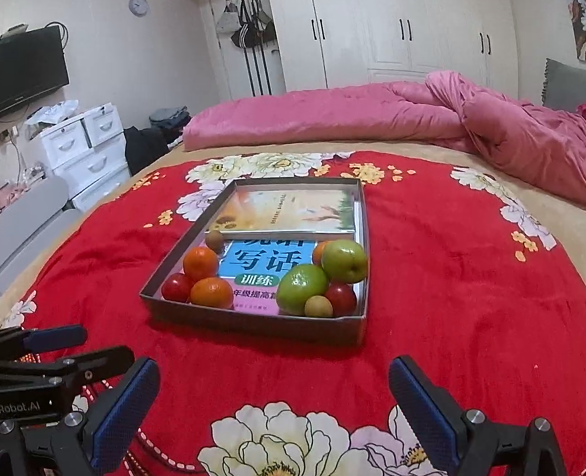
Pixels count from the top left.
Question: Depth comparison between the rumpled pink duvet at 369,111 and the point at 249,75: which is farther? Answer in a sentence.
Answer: Depth comparison of the rumpled pink duvet at 369,111 and the point at 249,75: the farther is the point at 249,75.

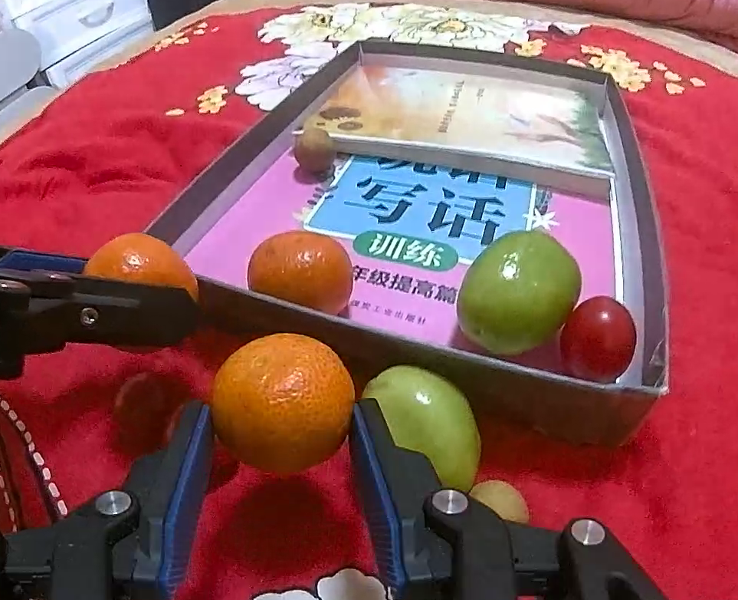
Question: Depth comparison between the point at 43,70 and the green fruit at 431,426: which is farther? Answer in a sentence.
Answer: Depth comparison of the point at 43,70 and the green fruit at 431,426: the farther is the point at 43,70.

